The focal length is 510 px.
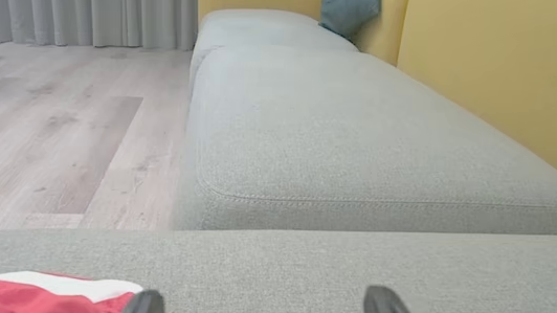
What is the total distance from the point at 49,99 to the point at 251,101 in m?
1.650

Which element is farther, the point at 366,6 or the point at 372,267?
the point at 366,6

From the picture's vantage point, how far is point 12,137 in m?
1.780

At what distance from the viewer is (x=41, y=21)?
143.02 inches

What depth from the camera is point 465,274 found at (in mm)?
388

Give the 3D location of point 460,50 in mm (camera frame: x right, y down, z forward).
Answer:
(415, -236, 1249)

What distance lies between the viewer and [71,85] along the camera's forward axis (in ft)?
8.432

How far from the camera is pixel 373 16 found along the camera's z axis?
1.868 meters

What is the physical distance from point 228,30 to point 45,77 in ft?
4.043

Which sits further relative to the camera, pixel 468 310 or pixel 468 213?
pixel 468 213

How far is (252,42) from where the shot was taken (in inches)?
64.19

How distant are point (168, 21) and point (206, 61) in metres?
2.455

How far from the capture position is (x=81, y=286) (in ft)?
1.010

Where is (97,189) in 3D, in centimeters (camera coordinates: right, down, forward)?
(-50.1, 9.2, 141.4)

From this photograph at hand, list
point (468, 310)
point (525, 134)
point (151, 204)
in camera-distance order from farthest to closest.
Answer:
point (151, 204), point (525, 134), point (468, 310)

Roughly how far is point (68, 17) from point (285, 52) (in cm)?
270.2

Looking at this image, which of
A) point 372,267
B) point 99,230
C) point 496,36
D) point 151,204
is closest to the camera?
point 372,267

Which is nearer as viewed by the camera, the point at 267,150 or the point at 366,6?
the point at 267,150

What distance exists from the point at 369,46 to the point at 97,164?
40.56 inches

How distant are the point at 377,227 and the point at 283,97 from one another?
38.8cm

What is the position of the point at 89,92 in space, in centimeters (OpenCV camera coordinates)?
(-87.4, -29.0, 243.7)

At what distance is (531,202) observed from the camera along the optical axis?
0.672 metres

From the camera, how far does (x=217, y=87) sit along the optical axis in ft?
3.545
